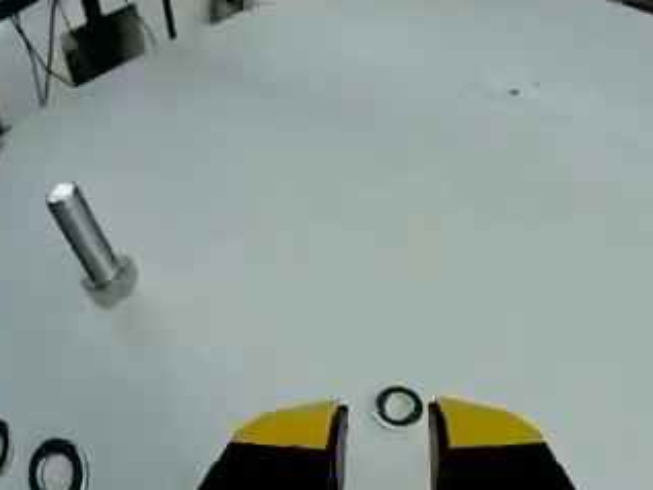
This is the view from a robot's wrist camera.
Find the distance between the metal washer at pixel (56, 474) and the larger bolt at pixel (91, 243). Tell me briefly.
Best guess: 11.5 centimetres.
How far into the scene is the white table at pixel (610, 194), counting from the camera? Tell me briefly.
About 23.7 centimetres from the camera.
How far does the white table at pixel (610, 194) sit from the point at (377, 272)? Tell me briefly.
About 16.3 centimetres, straight-line.
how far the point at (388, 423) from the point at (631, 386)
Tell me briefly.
Approximately 10.7 centimetres.
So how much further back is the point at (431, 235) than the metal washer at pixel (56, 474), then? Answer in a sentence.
That's about 8.3 centimetres.
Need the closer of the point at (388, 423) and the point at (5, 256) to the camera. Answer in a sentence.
It looks like the point at (388, 423) is nearer.
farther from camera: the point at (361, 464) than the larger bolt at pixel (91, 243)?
nope
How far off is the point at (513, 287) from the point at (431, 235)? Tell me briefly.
About 5.4 centimetres apart.
